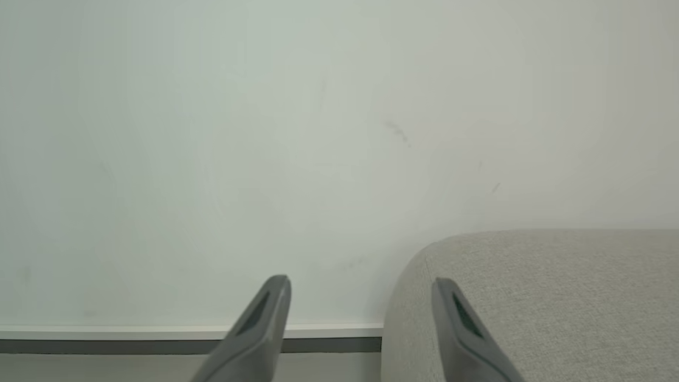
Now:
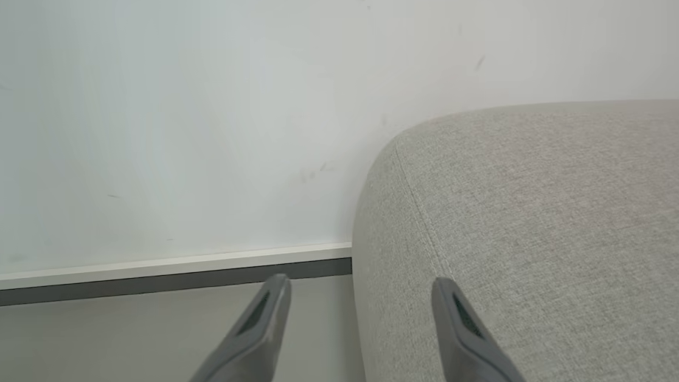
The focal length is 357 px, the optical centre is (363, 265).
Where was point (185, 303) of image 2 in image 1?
hidden
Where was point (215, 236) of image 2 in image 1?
hidden
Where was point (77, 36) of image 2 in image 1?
[186, 156]
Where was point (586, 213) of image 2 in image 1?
[565, 336]
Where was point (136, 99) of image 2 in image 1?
[222, 202]
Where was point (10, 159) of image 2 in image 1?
[112, 238]
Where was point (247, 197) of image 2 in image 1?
[296, 280]
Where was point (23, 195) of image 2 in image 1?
[114, 266]
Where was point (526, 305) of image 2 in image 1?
out of view
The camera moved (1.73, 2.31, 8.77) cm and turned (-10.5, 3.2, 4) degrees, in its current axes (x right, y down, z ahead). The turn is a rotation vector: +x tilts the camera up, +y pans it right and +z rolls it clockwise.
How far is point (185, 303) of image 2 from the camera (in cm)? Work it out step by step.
Match in image 1: hidden, so can't triangulate
Estimated depth ≈ 60.9 cm
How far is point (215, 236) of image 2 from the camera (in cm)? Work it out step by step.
Match in image 1: hidden, so can't triangulate
Estimated depth ≈ 57.8 cm
